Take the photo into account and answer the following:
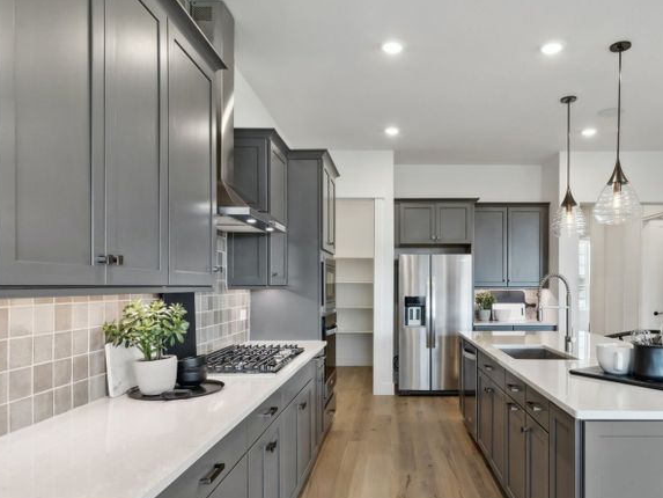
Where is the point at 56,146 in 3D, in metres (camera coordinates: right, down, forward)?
(-0.65, -0.24, 1.26)

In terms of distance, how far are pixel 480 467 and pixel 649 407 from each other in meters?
1.87

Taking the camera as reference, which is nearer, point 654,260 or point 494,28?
point 494,28

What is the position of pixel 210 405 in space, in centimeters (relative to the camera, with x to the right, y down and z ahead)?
(-44, 59, 178)

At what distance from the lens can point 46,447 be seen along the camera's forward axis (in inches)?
54.4

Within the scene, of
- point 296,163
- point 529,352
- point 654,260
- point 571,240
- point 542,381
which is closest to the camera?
point 542,381

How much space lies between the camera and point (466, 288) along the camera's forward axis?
17.5ft

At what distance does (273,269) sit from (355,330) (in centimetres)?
373

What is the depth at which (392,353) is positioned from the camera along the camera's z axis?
17.9 ft

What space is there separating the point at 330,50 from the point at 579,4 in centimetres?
155

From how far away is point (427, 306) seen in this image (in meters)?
5.34

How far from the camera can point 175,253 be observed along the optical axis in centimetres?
187

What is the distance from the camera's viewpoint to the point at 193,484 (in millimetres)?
1305

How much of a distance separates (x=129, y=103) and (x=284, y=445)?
5.41 ft

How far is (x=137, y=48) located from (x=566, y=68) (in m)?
2.96

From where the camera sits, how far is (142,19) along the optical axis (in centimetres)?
171

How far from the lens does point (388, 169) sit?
559cm

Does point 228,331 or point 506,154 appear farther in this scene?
point 506,154

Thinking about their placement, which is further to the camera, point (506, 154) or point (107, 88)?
point (506, 154)

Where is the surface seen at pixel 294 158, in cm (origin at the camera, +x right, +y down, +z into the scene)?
(-27, -71, 391)

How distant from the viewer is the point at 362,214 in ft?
22.2

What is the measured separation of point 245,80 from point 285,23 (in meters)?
0.93

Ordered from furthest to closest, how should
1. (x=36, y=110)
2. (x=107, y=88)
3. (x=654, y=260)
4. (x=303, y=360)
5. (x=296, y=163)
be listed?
(x=654, y=260) > (x=296, y=163) > (x=303, y=360) > (x=107, y=88) > (x=36, y=110)
